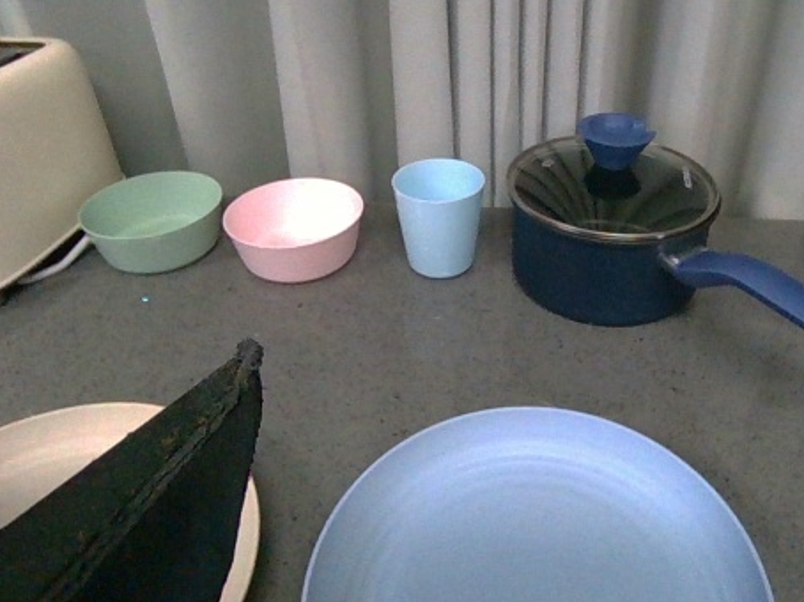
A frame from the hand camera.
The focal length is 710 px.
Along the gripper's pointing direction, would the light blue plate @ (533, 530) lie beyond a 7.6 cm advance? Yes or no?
yes

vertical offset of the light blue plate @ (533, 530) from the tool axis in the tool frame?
down: 26.9 cm

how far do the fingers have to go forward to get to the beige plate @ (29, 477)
~19.3 cm

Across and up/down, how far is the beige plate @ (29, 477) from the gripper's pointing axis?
left: 27.1 cm, down: 25.8 cm

